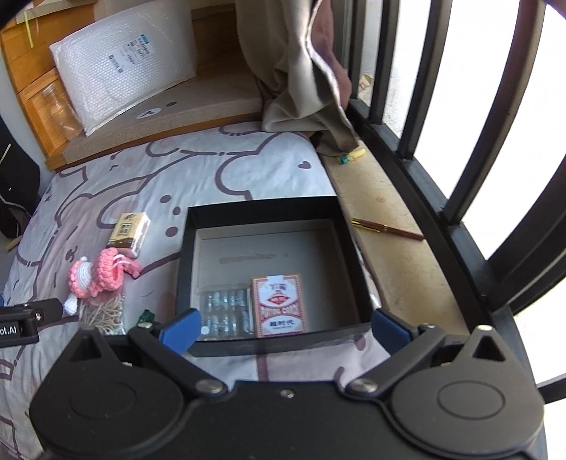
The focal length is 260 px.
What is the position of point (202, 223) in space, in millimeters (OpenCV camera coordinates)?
(-117, -30, 344)

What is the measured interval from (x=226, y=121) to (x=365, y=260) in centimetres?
43.9

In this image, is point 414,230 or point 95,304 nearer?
point 95,304

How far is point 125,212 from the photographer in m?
0.407

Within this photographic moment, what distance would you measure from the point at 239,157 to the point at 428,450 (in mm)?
520

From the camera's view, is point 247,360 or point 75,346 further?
point 247,360

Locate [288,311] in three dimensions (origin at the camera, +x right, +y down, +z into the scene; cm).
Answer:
(-0.1, 7.5, 29.3)

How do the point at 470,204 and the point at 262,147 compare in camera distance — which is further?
the point at 262,147

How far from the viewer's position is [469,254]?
29.0cm

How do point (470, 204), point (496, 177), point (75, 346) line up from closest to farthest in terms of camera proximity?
point (75, 346) < point (496, 177) < point (470, 204)

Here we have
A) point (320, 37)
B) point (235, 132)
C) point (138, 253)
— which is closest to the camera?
point (138, 253)

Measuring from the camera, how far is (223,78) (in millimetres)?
630

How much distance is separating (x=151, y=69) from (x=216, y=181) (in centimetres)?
47.6

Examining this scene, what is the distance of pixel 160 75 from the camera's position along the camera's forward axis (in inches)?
22.77

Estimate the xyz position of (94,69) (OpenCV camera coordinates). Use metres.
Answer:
(-0.507, -0.459, 0.427)

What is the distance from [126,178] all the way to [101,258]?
0.853 ft

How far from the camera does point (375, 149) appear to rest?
0.467m

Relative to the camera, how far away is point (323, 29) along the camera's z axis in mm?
415

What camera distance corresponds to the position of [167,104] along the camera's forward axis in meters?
0.546

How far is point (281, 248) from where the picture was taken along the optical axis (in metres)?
0.364

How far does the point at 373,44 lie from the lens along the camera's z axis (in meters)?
0.418

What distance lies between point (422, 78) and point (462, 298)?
0.309m

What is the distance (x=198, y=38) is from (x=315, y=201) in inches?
33.18
